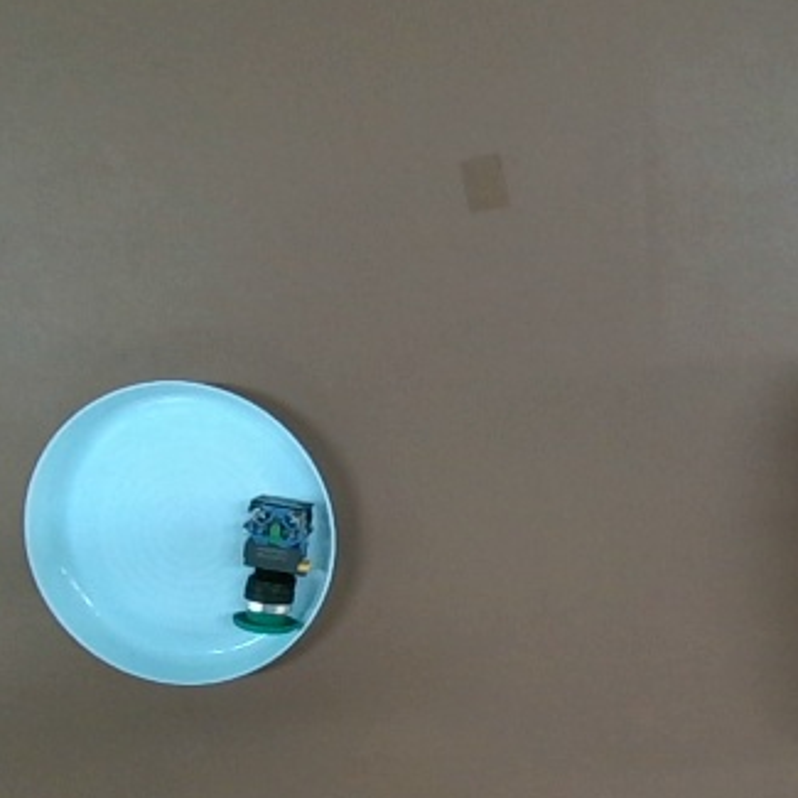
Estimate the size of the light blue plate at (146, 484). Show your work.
Real span ≈ 18.5 cm
Edge pixels: (25, 532), (335, 532)
Span in the image = 335 - 25 = 310 px
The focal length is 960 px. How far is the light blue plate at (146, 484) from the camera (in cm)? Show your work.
Depth = focal length * real span / span in the image = 960 * 18.5 / 310 = 57.3 cm
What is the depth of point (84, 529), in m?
0.580
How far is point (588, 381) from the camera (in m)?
0.568
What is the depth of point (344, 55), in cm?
53.5
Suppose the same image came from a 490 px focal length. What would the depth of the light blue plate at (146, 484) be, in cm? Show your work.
Depth = focal length * real span / span in the image = 490 * 18.5 / 310 = 29.2 cm
